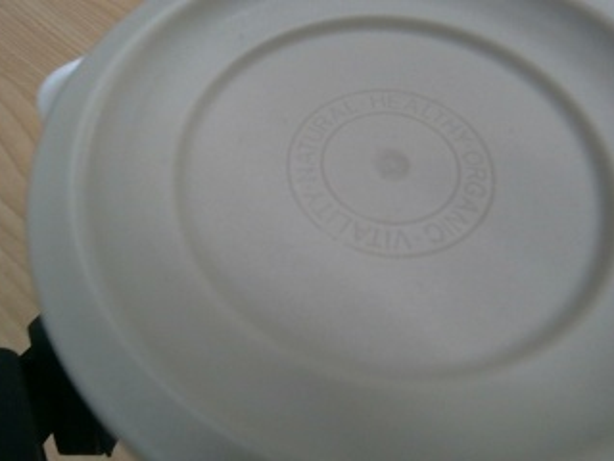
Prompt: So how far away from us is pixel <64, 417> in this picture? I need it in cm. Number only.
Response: 6.6

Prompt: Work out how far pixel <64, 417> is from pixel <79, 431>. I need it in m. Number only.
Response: 0.003

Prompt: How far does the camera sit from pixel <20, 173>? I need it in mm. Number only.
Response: 202

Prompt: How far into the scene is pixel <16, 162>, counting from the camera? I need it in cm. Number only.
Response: 20.6

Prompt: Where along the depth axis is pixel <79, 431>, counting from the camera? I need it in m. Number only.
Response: 0.065

